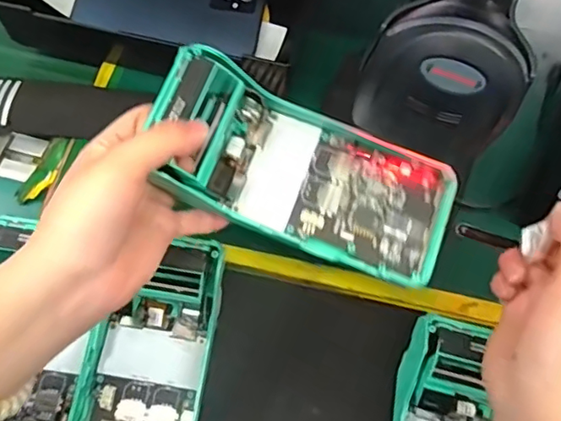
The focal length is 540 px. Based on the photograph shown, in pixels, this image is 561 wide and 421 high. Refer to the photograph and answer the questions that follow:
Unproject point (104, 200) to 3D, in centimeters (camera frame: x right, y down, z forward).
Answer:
(-8.1, -0.5, 24.6)

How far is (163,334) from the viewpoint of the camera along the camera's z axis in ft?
1.24

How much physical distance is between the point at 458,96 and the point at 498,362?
14.2 cm

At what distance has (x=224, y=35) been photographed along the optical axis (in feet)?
1.42

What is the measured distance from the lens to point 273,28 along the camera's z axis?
0.44m

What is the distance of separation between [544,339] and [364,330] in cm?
15.8

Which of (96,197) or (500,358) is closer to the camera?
(96,197)

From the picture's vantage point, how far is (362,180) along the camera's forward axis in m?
0.32

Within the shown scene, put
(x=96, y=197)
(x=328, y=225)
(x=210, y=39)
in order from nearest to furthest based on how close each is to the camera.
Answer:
(x=96, y=197)
(x=328, y=225)
(x=210, y=39)

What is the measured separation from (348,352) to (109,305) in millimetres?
203

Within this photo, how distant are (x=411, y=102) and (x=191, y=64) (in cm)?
11.4

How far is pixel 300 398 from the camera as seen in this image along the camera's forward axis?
39.0 centimetres

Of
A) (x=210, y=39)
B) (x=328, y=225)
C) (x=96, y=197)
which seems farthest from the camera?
(x=210, y=39)

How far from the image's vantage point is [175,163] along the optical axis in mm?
271

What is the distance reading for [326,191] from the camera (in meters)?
0.32

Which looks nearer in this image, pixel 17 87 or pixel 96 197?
pixel 96 197

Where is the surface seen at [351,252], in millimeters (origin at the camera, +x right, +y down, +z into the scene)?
(39, 22, 312)

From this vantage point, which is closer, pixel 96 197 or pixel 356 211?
pixel 96 197

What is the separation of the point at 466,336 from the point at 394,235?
77mm

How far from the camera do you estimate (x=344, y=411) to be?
0.39 m

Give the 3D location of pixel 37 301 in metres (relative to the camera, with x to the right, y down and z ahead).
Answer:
(-0.110, 0.040, 0.246)

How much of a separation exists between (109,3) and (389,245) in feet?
1.01

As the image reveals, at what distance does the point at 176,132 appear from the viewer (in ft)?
0.84
